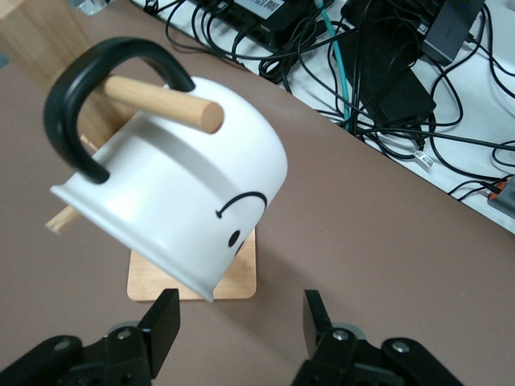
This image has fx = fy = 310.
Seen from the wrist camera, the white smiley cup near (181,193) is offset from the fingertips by 2.2 centimeters to the left.
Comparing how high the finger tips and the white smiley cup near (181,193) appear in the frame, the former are lower.
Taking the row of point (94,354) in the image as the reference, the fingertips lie above it.
